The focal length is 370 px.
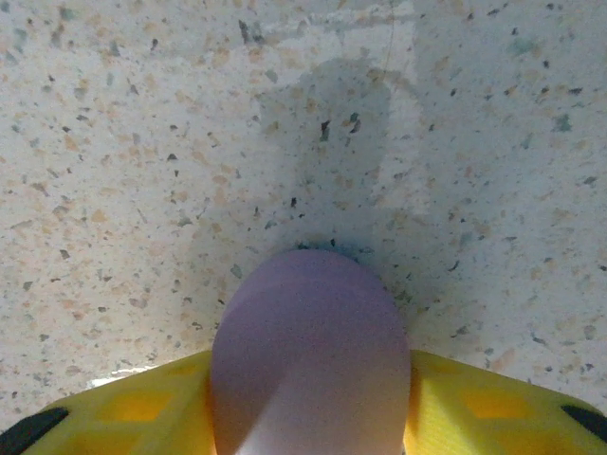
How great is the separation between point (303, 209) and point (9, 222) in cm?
7.4

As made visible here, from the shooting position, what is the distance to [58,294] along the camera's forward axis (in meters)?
0.097

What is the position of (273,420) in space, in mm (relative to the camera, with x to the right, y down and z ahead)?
(-6, 37, 72)

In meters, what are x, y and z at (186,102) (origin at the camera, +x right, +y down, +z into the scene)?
(-0.026, -0.029, 0.082)

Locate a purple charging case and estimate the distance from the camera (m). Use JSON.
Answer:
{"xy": [312, 351], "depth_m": 0.070}

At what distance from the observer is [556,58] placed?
0.252ft

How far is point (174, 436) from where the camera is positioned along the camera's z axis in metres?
0.060

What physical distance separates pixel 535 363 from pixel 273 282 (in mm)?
76

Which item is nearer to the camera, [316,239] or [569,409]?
[569,409]

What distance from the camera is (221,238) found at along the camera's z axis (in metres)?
0.091

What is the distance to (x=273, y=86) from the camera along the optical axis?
3.17 inches

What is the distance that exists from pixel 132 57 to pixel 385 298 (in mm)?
75

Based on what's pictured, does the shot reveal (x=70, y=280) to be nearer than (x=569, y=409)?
No

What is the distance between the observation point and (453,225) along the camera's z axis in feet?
0.287

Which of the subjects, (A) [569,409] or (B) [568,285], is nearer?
(A) [569,409]

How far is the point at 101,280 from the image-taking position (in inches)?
3.75

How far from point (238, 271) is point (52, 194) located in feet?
0.160

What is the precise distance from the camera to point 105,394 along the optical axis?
0.068 m
